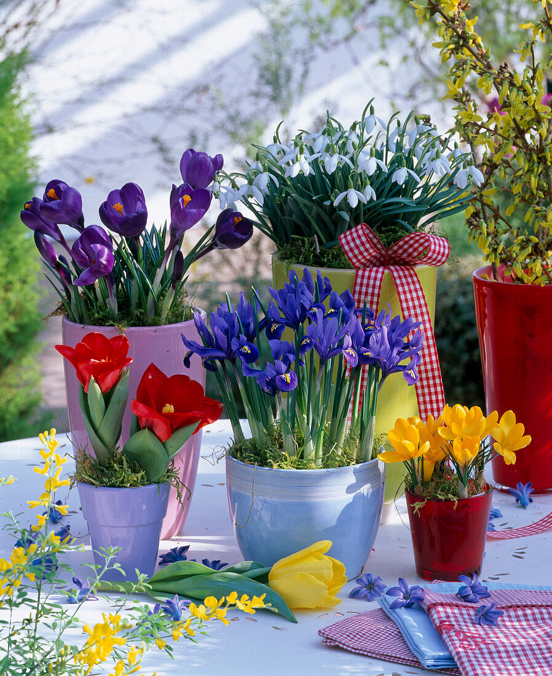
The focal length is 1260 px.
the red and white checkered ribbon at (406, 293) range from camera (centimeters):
101.1
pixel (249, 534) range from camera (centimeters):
94.3
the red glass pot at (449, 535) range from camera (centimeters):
93.1
